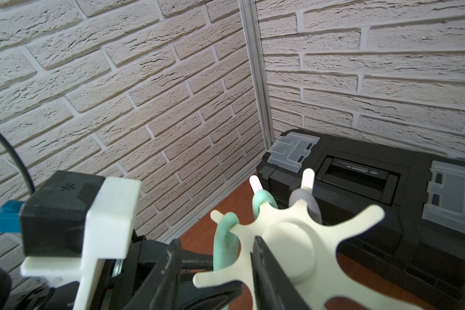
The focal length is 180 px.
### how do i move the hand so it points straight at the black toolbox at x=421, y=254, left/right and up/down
right 30.3 cm; down 16.9 cm

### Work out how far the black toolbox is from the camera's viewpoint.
27.1 cm

